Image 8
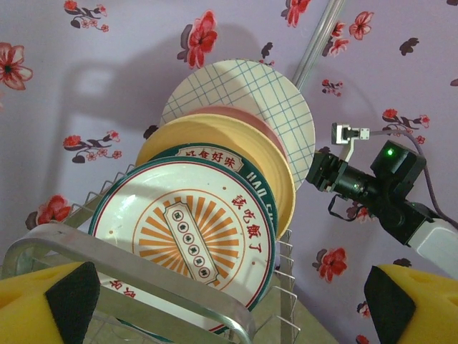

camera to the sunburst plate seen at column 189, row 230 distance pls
About 28.2 centimeters.
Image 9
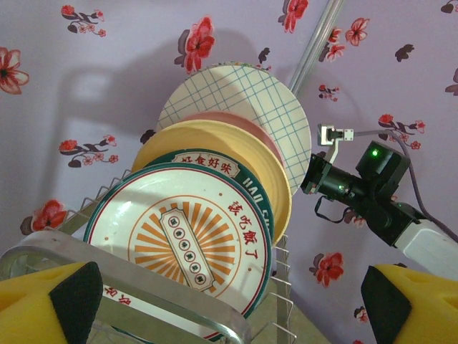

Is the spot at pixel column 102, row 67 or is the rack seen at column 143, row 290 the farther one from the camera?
The spot at pixel column 102, row 67.
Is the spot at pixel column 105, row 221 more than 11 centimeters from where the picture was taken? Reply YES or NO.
YES.
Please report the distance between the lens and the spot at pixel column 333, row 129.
About 49.8 centimeters.
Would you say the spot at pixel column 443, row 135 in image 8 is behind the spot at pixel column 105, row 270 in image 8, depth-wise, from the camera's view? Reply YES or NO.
YES.
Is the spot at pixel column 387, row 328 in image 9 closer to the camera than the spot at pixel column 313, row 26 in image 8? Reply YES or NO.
YES.
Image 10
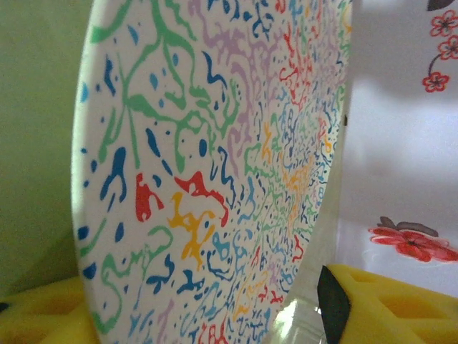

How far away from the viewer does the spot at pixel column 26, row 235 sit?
About 6.8 centimeters.
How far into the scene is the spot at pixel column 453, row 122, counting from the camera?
About 27.5 centimeters.
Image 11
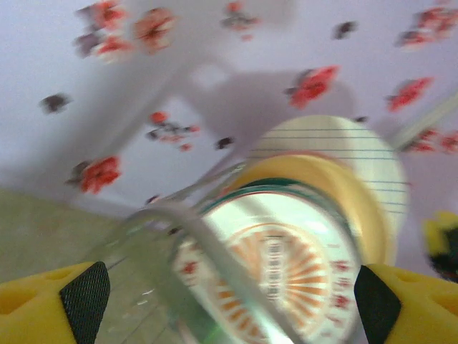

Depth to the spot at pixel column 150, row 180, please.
About 65.0 centimeters.
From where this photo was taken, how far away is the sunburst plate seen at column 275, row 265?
About 26.3 centimeters.
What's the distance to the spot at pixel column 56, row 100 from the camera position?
About 46.2 centimeters.
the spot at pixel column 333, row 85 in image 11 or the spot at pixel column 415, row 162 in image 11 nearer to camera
The spot at pixel column 333, row 85 in image 11.
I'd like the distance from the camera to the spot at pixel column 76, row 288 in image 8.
About 8.2 centimeters.
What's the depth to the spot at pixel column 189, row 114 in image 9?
About 45.8 centimeters.
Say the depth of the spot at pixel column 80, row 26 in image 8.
About 45.2 centimeters.
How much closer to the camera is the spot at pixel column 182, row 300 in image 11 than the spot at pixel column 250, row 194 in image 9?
11.9 centimeters.
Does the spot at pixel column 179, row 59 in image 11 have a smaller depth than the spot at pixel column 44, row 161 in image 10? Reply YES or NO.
NO.
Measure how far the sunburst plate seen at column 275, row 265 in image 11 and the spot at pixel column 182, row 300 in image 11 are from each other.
About 9.6 centimeters.
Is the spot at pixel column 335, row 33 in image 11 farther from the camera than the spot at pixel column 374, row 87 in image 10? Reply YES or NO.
YES.
